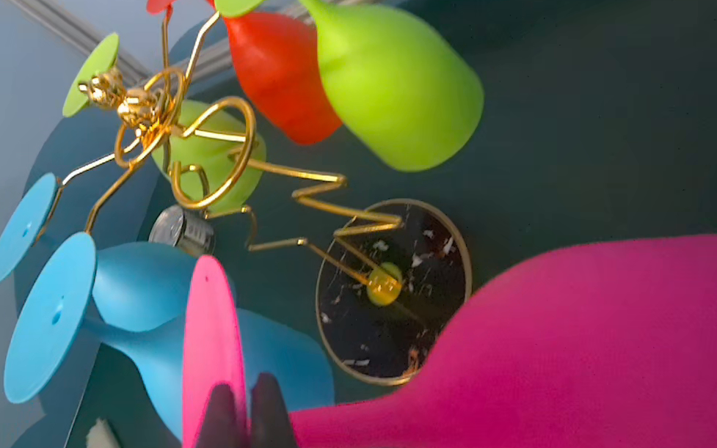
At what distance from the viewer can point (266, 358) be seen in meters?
0.291

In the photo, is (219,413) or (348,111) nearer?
(219,413)

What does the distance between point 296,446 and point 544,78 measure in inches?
18.53

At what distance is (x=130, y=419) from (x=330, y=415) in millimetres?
631

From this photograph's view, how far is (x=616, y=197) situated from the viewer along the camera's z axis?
0.423 metres

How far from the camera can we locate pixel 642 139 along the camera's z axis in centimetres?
42.7

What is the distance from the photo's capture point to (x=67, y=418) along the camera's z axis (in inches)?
30.73

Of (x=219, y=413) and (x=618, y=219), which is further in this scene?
(x=618, y=219)

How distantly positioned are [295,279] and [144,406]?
0.887ft

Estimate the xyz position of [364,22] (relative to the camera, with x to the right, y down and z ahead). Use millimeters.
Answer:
(4, -109, 280)

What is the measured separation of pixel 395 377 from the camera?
44.9 cm

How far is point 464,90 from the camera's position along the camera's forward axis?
0.318 meters

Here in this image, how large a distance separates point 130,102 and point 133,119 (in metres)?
0.010

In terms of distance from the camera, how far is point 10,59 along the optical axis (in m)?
0.691

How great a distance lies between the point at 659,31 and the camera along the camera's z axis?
448mm

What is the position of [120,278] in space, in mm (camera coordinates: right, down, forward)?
(-170, 38, 340)

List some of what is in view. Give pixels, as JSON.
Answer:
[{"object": "pink wine glass", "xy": [667, 405]}]

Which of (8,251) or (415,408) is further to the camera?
(8,251)
